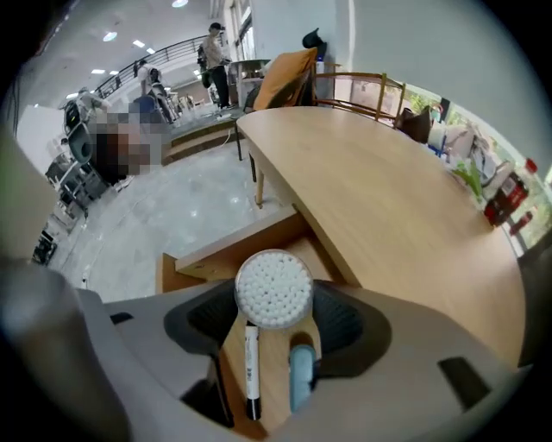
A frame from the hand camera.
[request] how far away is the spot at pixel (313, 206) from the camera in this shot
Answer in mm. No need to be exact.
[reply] around 106 millimetres
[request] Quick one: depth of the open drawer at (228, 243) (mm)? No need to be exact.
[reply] around 151 millimetres
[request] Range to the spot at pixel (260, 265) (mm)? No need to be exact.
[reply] around 97 millimetres
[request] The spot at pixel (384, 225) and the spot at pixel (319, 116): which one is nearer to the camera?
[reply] the spot at pixel (384, 225)
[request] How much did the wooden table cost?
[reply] Can't tell from the photo.
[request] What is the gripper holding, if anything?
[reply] A round container of cotton swabs.
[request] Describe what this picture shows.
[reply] A gripper holds a round container of cotton swabs above an open wooden drawer with a marker inside, beside a curved wooden table in a large room with people in the background.
